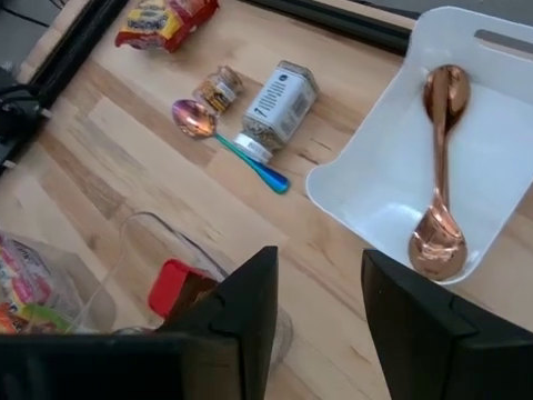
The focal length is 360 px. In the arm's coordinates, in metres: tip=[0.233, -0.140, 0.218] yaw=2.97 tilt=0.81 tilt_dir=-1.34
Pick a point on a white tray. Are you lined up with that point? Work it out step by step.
White tray: pixel (370, 188)
Spot straight below the gripper: (404, 315)
Error right in the picture ~ -0.019 m
Error up in the picture ~ 0.119 m
Picture right, in the arm's axes = (cos(yaw), sin(yaw)) = (cos(2.97), sin(2.97)) = (-0.985, 0.171)
Picture up, in the arm's axes = (-sin(yaw), cos(yaw)) = (-0.171, -0.985)
Move = error right * picture right + error up * picture up = -0.019 * (-0.985, 0.171) + 0.119 * (-0.171, -0.985) = (-0.002, -0.120) m
Goal = tip + move = (0.233, -0.140) + (-0.002, -0.120) = (0.231, -0.260) m
Distance to move = sqrt((-0.002)**2 + (-0.120)**2) = 0.120 m
Lined up (within 0.02 m)? 0.120 >= 0.02, so no
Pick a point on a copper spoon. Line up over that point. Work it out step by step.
Copper spoon: pixel (436, 243)
Spot straight below the gripper: (404, 315)
Error right in the picture ~ 0.034 m
Error up in the picture ~ 0.044 m
Picture right, in the arm's axes = (cos(yaw), sin(yaw)) = (cos(2.97), sin(2.97)) = (-0.985, 0.171)
Picture up, in the arm's axes = (-sin(yaw), cos(yaw)) = (-0.171, -0.985)
Move = error right * picture right + error up * picture up = 0.034 * (-0.985, 0.171) + 0.044 * (-0.171, -0.985) = (-0.041, -0.038) m
Goal = tip + move = (0.233, -0.140) + (-0.041, -0.038) = (0.192, -0.178) m
Distance to move = sqrt((-0.041)**2 + (-0.038)**2) = 0.056 m
Lined up before moving (within 0.02 m)? 0.056 >= 0.02, so no
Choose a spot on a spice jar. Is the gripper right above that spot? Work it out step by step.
Spice jar: pixel (219, 89)
Spot straight below the gripper: (404, 315)
Error right in the picture ~ -0.181 m
Error up in the picture ~ 0.262 m
Picture right, in the arm's axes = (cos(yaw), sin(yaw)) = (cos(2.97), sin(2.97)) = (-0.985, 0.171)
Picture up, in the arm's axes = (-sin(yaw), cos(yaw)) = (-0.171, -0.985)
Move = error right * picture right + error up * picture up = -0.181 * (-0.985, 0.171) + 0.262 * (-0.171, -0.985) = (0.133, -0.289) m
Goal = tip + move = (0.233, -0.140) + (0.133, -0.289) = (0.366, -0.429) m
Distance to move = sqrt(0.133**2 + (-0.289)**2) = 0.318 m
Lined up (within 0.02 m)? 0.318 >= 0.02, so no
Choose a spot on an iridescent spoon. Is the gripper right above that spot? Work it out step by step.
Iridescent spoon: pixel (194, 120)
Spot straight below the gripper: (404, 315)
Error right in the picture ~ -0.221 m
Error up in the picture ~ 0.234 m
Picture right, in the arm's axes = (cos(yaw), sin(yaw)) = (cos(2.97), sin(2.97)) = (-0.985, 0.171)
Picture up, in the arm's axes = (-sin(yaw), cos(yaw)) = (-0.171, -0.985)
Move = error right * picture right + error up * picture up = -0.221 * (-0.985, 0.171) + 0.234 * (-0.171, -0.985) = (0.178, -0.268) m
Goal = tip + move = (0.233, -0.140) + (0.178, -0.268) = (0.411, -0.408) m
Distance to move = sqrt(0.178**2 + (-0.268)**2) = 0.322 m
Lined up (within 0.02 m)? 0.322 >= 0.02, so no
